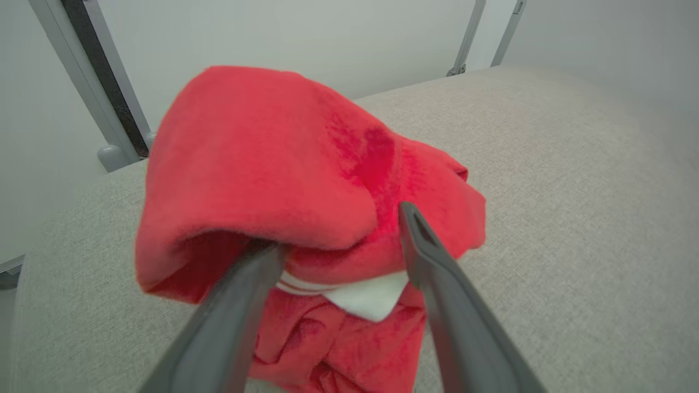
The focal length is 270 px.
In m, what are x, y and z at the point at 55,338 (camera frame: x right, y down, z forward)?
(-0.192, 0.095, 0.162)

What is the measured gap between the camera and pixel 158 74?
46.0 cm

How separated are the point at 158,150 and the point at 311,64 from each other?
63.3cm

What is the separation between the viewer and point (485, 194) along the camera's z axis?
26.2 centimetres

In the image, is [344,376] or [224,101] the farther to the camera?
[344,376]

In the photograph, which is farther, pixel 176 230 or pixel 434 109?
pixel 434 109

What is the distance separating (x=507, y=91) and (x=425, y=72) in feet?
1.710

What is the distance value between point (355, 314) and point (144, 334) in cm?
14.0

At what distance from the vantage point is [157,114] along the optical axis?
0.498 meters

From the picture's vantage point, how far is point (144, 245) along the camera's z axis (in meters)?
0.071

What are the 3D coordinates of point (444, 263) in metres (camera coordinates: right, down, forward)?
(0.027, 0.019, 0.074)

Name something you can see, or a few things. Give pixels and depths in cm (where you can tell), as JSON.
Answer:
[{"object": "plain red garment", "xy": [272, 164]}, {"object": "seat", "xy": [574, 191], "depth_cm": 28.0}]

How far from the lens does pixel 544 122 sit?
1.303 ft

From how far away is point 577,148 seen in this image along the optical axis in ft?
1.148

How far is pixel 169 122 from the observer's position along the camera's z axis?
86mm

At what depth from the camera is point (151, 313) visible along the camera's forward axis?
17.0cm

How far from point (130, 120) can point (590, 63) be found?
1120 millimetres

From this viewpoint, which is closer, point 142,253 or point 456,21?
point 142,253
